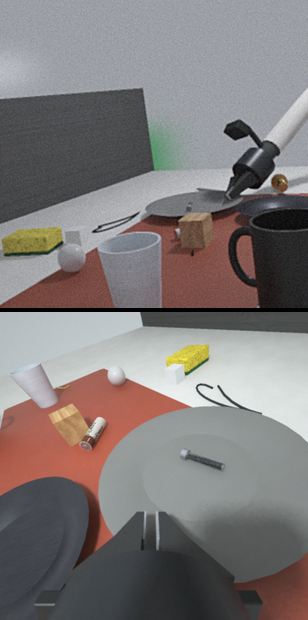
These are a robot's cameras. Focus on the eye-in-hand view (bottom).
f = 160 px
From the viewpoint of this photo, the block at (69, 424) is 9.9 inches away.
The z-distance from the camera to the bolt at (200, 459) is 6.9 inches.
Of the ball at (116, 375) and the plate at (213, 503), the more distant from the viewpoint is the ball.
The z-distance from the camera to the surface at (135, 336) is 34.8 inches.
